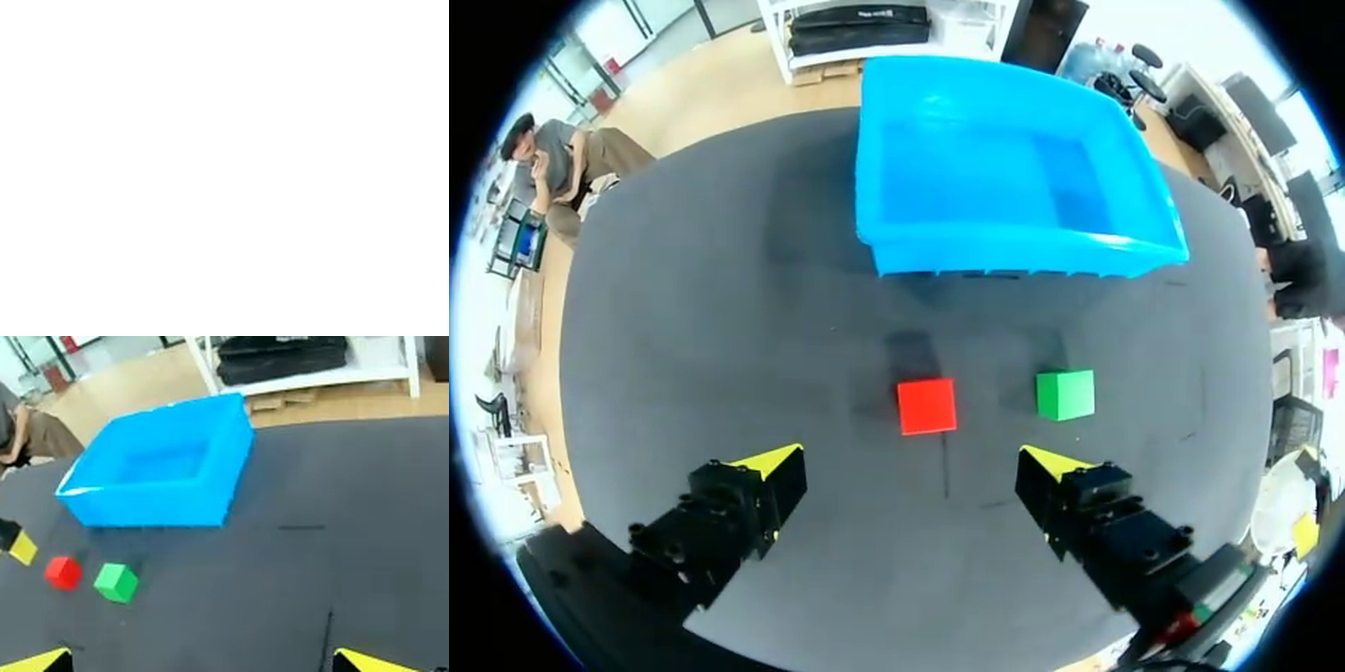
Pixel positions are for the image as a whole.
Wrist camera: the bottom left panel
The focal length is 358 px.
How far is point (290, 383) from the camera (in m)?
1.727
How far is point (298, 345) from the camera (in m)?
1.628
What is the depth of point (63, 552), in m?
0.476
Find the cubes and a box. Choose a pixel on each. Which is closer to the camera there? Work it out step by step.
Cubes: at (113, 583), depth ≈ 35.3 cm
Box: at (158, 469), depth ≈ 50.7 cm
Comparison: 35.3 < 50.7
Answer: cubes
